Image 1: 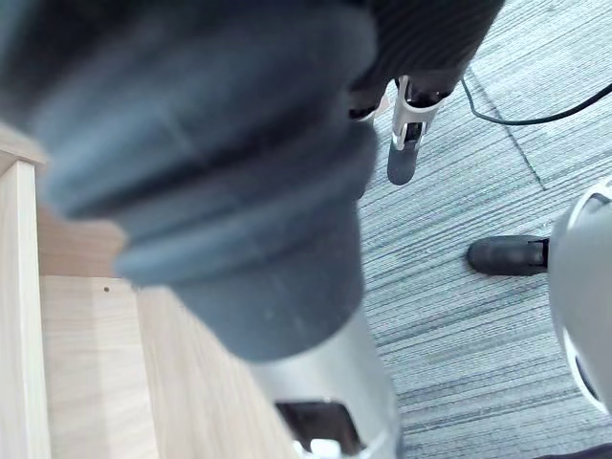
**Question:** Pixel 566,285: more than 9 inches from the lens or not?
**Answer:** no

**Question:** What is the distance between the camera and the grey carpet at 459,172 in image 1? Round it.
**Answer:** 22 inches

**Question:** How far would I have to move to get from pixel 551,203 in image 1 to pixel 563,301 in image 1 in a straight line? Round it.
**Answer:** 18 inches

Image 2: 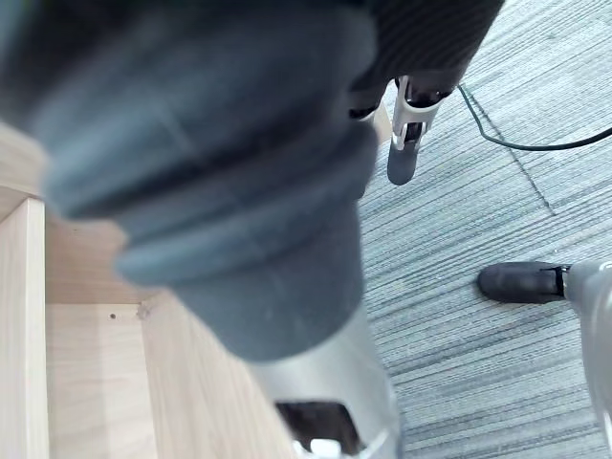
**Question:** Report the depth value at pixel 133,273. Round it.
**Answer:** 3 inches

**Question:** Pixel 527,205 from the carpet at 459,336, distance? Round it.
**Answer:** 10 inches

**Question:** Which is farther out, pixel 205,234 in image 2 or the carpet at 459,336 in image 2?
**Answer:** the carpet at 459,336 in image 2

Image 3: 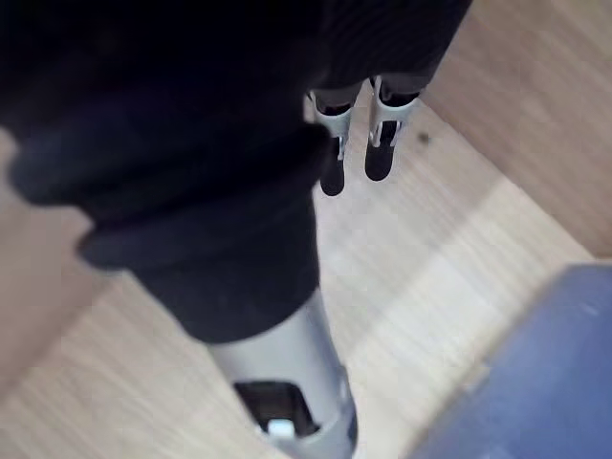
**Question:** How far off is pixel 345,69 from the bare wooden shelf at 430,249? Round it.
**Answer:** 12 inches

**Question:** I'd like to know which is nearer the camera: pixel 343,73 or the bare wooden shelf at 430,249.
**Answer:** pixel 343,73

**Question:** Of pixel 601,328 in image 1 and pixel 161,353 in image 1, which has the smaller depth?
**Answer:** pixel 601,328 in image 1

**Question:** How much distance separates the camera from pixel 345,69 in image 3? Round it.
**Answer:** 3 inches

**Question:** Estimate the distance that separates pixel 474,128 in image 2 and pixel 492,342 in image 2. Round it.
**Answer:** 16 inches

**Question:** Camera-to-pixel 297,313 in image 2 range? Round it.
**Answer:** 3 inches

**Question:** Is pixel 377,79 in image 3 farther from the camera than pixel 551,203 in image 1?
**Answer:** no

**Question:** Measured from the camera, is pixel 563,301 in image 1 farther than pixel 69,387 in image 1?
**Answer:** no

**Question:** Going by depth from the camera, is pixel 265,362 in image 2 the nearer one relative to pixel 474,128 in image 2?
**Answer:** yes

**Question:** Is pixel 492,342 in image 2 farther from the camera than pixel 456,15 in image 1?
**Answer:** yes

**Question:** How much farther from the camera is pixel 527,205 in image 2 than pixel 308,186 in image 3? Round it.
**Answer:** 18 inches

